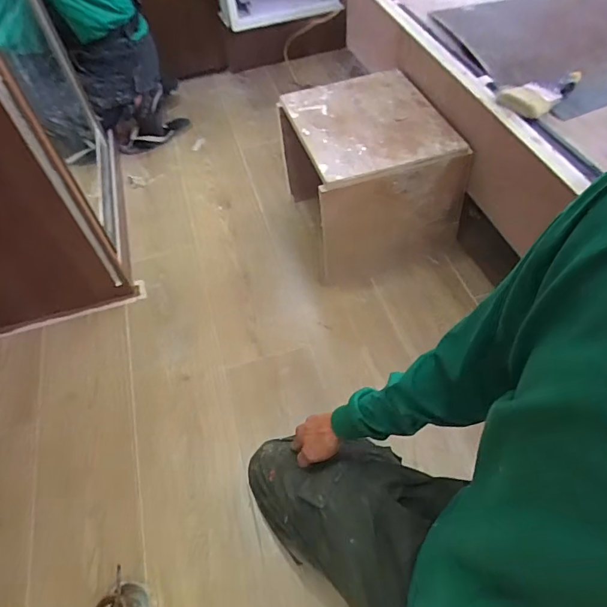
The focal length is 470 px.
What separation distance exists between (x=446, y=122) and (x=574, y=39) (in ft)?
1.086

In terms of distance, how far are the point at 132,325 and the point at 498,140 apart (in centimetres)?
91.3

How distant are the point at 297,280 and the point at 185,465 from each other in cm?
51.1

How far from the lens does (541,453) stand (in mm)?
280

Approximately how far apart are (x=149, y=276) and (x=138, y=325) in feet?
0.562

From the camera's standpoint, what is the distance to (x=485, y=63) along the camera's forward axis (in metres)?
1.059

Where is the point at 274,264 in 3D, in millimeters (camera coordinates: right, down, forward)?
(-76, -103, 1242)

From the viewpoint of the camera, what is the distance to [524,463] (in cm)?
30.3

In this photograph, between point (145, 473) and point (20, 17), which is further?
point (20, 17)

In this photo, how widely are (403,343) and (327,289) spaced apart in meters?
0.232

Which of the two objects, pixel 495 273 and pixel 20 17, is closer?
pixel 20 17

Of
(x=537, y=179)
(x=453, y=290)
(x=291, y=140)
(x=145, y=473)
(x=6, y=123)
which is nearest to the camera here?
(x=6, y=123)

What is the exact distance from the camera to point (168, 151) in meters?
1.616

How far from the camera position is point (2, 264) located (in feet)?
3.475

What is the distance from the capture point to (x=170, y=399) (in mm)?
1022

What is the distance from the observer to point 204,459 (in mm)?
951

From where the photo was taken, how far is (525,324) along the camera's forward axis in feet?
1.081

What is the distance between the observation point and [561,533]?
0.859 feet

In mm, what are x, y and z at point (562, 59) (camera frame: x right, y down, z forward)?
(552, -519, 1005)

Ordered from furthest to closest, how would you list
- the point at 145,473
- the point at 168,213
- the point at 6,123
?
the point at 168,213 → the point at 145,473 → the point at 6,123

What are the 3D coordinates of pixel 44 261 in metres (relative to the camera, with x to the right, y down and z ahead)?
(-0.595, -0.096, 1.085)

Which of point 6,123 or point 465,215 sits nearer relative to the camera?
point 6,123

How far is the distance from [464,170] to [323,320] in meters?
0.453
